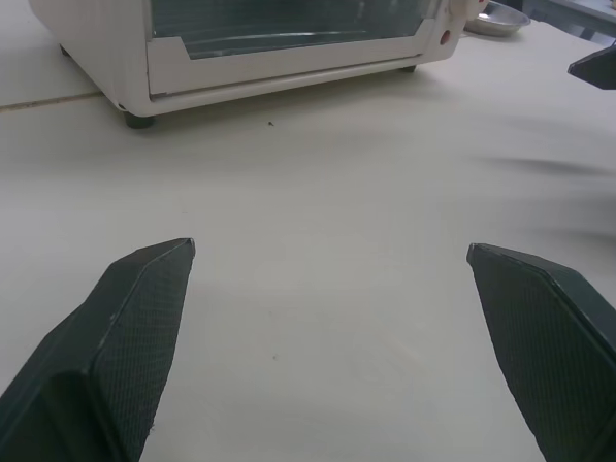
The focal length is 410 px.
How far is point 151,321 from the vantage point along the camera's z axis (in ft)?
0.241

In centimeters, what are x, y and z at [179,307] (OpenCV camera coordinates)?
(-2.8, 1.7, 8.9)

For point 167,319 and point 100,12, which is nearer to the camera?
point 167,319

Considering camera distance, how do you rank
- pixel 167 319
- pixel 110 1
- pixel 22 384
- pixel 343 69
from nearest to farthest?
pixel 22 384
pixel 167 319
pixel 110 1
pixel 343 69

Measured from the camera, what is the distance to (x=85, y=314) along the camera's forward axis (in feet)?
0.208

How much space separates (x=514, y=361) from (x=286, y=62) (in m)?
0.246

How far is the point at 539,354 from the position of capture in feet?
0.239

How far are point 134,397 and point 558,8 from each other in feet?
4.017

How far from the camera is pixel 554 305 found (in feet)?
0.228

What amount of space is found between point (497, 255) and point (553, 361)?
26 mm

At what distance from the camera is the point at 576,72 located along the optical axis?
29.1 centimetres

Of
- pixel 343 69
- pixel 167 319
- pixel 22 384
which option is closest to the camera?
pixel 22 384

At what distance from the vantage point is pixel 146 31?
0.682 feet

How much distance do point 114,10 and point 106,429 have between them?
20.2 centimetres

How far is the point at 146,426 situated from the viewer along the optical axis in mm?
72

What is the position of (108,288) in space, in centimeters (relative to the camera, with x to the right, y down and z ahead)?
(-3.4, 1.0, 6.9)

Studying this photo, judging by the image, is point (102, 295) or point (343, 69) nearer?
point (102, 295)

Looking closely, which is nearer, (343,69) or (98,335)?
(98,335)

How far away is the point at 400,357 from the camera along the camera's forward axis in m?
0.165

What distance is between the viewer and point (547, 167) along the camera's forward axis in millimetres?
314

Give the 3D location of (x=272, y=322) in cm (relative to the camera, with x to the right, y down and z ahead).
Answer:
(-1.5, 3.8, 16.9)
